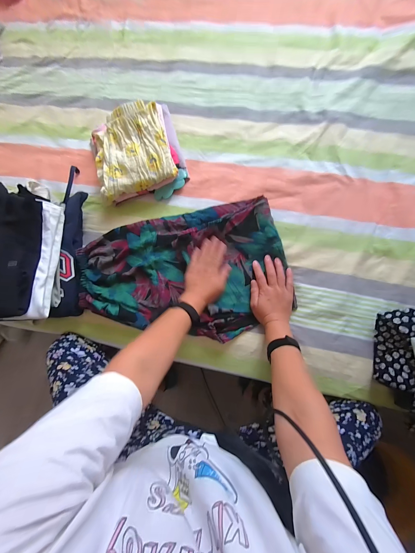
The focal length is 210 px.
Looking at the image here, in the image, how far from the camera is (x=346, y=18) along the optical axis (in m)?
0.605

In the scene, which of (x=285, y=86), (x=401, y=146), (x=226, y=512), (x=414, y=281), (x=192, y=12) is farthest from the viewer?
(x=192, y=12)

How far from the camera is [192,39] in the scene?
25.39 inches

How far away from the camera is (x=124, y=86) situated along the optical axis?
2.136 feet

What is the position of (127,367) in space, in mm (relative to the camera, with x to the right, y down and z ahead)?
(-117, 132, 303)

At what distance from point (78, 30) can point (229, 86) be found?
0.591 m

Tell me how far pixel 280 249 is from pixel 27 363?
1.458 meters

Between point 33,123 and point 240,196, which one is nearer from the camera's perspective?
point 240,196

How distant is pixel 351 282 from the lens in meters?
0.503

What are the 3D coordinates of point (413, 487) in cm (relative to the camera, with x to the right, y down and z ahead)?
(80.9, 82.7, 81.6)

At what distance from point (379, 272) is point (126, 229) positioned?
65.4 cm

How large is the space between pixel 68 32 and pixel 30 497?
119.4 cm

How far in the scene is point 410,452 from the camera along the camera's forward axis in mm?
840

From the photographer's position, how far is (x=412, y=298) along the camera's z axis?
0.480m

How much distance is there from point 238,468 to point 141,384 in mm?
171

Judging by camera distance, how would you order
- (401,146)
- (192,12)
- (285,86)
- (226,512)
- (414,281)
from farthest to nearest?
(192,12), (285,86), (401,146), (414,281), (226,512)

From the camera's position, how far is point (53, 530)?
145mm

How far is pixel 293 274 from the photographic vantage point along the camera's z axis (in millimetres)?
530

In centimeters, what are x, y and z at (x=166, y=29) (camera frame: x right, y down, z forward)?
(-13.1, -79.0, 66.6)

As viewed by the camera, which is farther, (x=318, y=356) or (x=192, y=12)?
(x=192, y=12)

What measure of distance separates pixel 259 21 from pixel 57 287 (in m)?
0.954

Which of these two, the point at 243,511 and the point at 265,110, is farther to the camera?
the point at 265,110

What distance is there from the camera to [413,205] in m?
0.510
